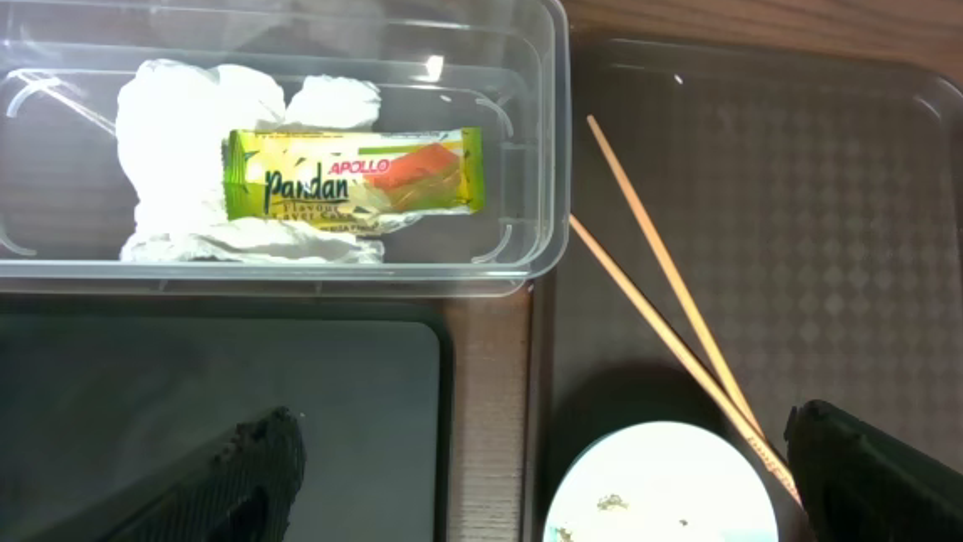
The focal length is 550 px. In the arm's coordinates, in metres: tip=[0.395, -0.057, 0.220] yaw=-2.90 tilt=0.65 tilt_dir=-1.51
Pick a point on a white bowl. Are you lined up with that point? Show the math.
White bowl: pixel (661, 484)
Where the gripper would land if it went straight down: (484, 366)
Gap right in the picture ≈ 0.100 m
Gap up in the picture ≈ -0.063 m
Picture right, in the arm's axes = (cos(yaw), sin(yaw)) = (cos(-2.90), sin(-2.90)) = (-0.971, -0.239)
Picture up, in the arm's axes = (-sin(yaw), cos(yaw)) = (0.239, -0.971)
Move = gap right × picture right + gap up × picture up = 0.100 × (-0.971, -0.239) + (-0.063) × (0.239, -0.971) = (-0.112, 0.037) m
Goal = tip + move = (0.395, -0.057) + (-0.112, 0.037) = (0.283, -0.020) m
Length of the move = √((-0.112)² + 0.037²) = 0.118 m
Lined up (within 0.02 m)? 0.118 ≥ 0.02, so no
